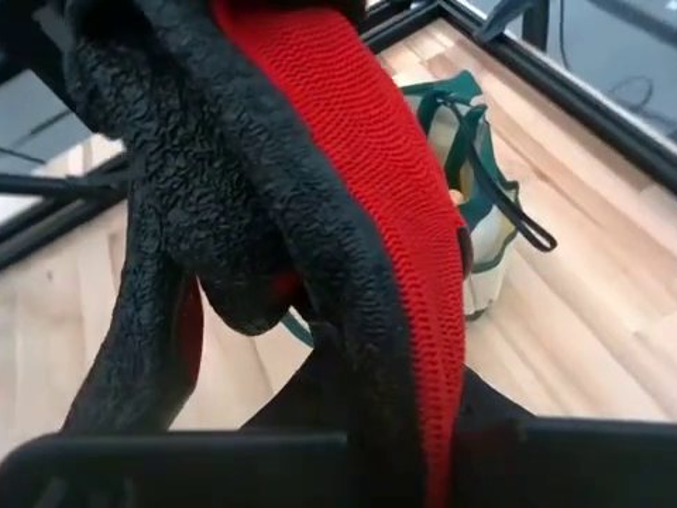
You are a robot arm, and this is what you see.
> At what distance from the camera does the surface at (531, 102) appear (millimetres)?
497
> What distance separates the surface at (296, 174) from the camera (millimetres)?
69
> From where the camera stands, is the surface at (399, 62) or the surface at (220, 392) closer?
surface at (220, 392)
> Need depth of the surface at (10, 335) from the camera. Answer in millimetres.
543
